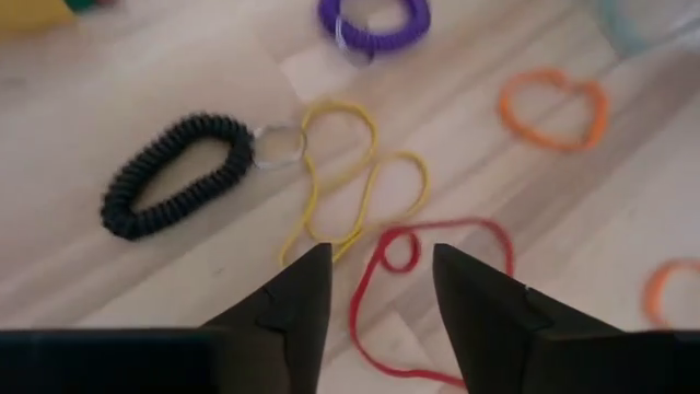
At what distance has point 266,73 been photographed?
0.153 meters

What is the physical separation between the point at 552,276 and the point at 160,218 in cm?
18.5

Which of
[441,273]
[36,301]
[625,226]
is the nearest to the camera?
[441,273]

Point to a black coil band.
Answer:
(174, 174)

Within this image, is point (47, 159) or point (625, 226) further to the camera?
point (625, 226)

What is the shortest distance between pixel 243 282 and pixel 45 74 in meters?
0.107

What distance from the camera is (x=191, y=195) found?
13.5 cm

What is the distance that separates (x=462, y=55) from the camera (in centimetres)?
18.3

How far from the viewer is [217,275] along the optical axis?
13.8 centimetres

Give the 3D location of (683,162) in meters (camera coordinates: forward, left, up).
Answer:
(0.219, -0.206, 0.024)

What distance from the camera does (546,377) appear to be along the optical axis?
0.054 m

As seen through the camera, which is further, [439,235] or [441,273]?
[439,235]

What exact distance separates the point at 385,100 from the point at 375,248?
7.0 cm

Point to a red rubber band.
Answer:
(426, 263)

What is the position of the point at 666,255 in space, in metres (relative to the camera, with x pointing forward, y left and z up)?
(0.206, -0.185, -0.033)

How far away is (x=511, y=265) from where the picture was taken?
17.6cm

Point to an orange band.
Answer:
[552,104]

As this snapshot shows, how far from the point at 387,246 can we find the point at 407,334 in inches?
1.56

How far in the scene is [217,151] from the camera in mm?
141

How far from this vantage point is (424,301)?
6.34 inches
